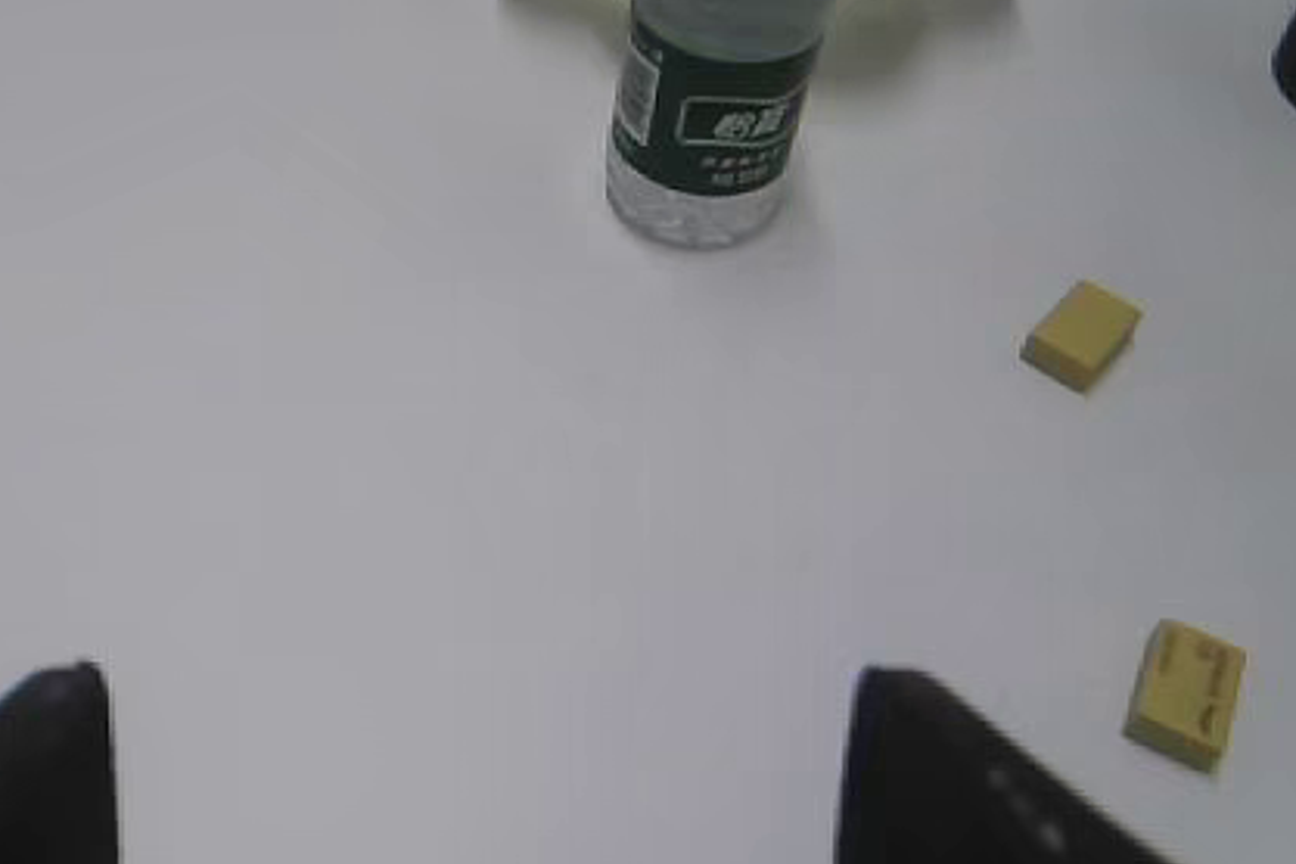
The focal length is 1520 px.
Let me know the depth of the small yellow eraser seen at (x=1188, y=688).
(A) 69.7cm
(B) 38.4cm
(C) 229.5cm
(D) 126.5cm
B
Give me a length estimate for the small yellow eraser seen at (x=1188, y=688).
(A) 1.7cm
(B) 3.4cm
B
